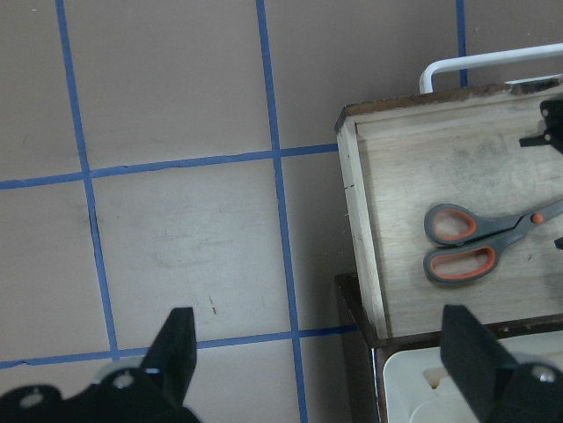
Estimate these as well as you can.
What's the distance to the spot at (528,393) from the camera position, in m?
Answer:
0.091 m
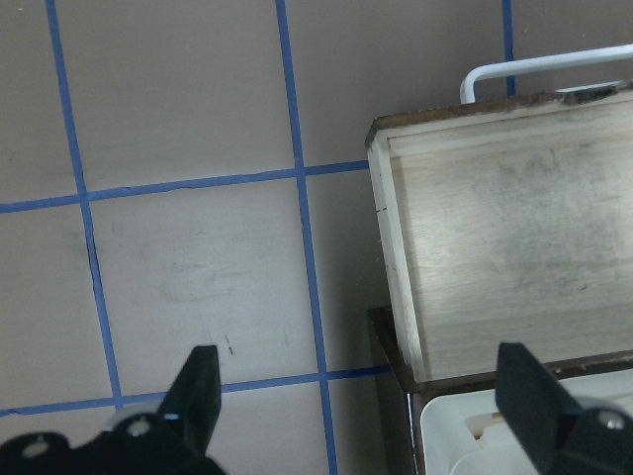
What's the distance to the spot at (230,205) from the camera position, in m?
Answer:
0.516 m
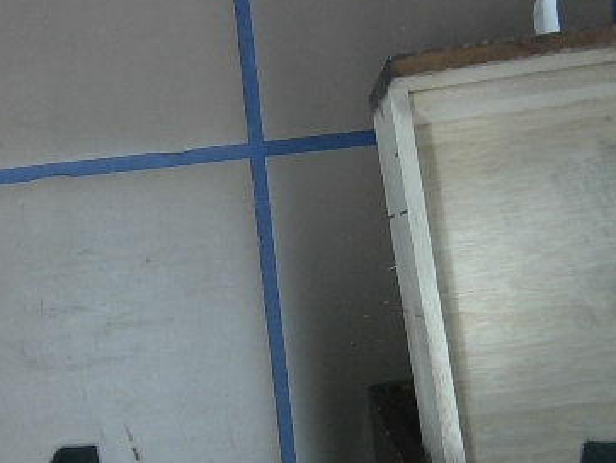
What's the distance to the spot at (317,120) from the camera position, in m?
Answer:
0.519 m
